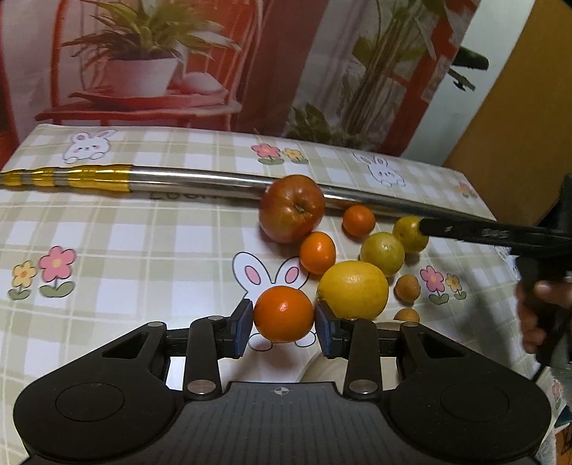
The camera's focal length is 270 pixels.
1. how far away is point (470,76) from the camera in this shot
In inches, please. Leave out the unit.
28.5
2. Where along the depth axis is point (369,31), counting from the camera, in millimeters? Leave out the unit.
449
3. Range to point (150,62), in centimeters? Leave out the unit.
39.8
